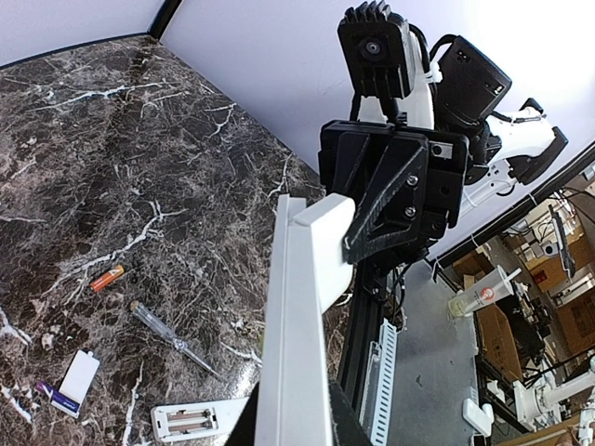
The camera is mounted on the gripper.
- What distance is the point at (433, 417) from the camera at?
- 0.492 m.
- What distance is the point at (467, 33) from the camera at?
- 0.530 m.
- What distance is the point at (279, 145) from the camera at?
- 0.700 m.
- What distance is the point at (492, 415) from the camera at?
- 0.605 m.
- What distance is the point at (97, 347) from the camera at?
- 0.252 m.
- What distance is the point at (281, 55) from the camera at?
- 0.672 m.
